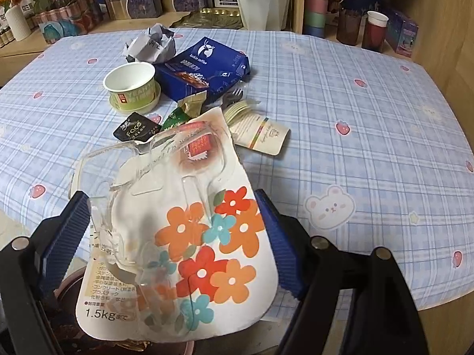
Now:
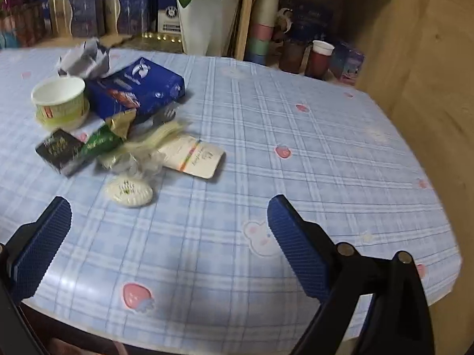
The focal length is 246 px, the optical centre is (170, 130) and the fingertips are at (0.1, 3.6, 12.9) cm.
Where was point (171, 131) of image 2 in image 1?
[240, 111]
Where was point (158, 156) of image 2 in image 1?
[229, 135]
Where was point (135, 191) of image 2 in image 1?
[209, 169]
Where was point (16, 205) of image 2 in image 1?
[99, 186]
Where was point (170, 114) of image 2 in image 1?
[238, 93]
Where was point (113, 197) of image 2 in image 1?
[188, 175]
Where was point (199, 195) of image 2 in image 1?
[267, 171]
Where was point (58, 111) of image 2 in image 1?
[132, 96]
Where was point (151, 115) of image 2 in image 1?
[220, 95]
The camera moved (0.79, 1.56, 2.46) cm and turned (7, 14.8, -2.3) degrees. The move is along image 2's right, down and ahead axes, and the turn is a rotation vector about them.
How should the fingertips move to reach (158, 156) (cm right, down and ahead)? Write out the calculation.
Match in image 1: (229, 135)
Lens distortion: small
With the camera's turn undone = (229, 135) rotated by (-7, -14.8, 2.3) degrees = (164, 166)
Disparity in y = 166 - 156 = 10 px
Pixels from centre = 166 - 130 = 36 px
Depth = (focal length · move down - pixels from centre · move ahead) / disparity = (246 · 1.56 - 36 · 2.46) / 10 = (383.76 - 88.56) / 10 = 295.2 / 10 = 29.5 cm
Right of the camera = (x - centre x) · depth / focal length = (158 - 170) · 29.5 / 246 = -1.4 cm
Down from the camera = (y - centre y) · depth / focal length = (156 - 130) · 29.5 / 246 = 3.1 cm
Offset = (right, down, depth) - fingertips = (-1.4, 3.1, 29.5) - (0.1, 3.6, 12.9) = (-1.5, -0.5, 16.6) cm
Between the fingers? no
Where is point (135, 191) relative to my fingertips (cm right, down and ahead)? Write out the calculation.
Match in image 1: (209, 169)
Lens distortion: too large to triangulate
Depth ≈ 25.2 cm
Right of the camera ≈ -3.7 cm
Down from the camera ≈ 6.4 cm
Offset = (right, down, depth) - fingertips = (-3.7, 6.4, 25.2) - (0.1, 3.6, 12.9) = (-3.8, 2.8, 12.3) cm
Between the fingers? no
